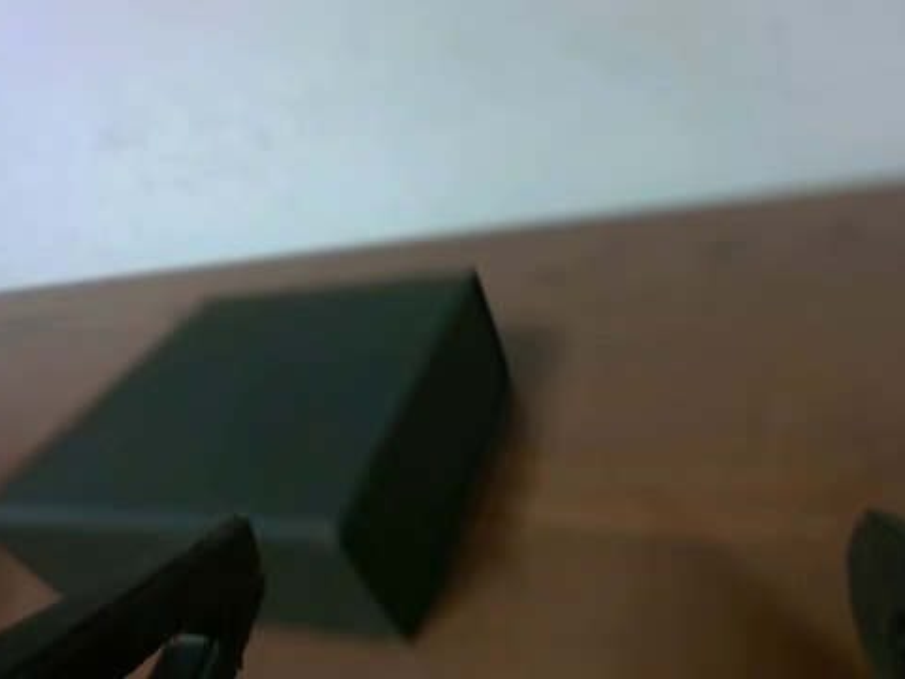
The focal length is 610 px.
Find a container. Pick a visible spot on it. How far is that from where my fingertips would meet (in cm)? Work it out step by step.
Where the fingertips would meet: at (543, 561), depth ~ 9.5 cm
Container: at (270, 425), depth ~ 27.9 cm
Forward = object depth - fingertip depth = 27.9 - 9.5 = 18.4 cm
Right of the fingertips ~ -12.5 cm
Down from the fingertips ~ 0.6 cm
Total distance = sqrt(forward**2 + right**2 + down**2) = sqrt(18.4**2 + (-12.5)**2 + 0.6**2) = 22.3 cm
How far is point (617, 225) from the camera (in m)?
0.531
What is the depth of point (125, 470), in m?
0.277
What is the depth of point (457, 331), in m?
0.325
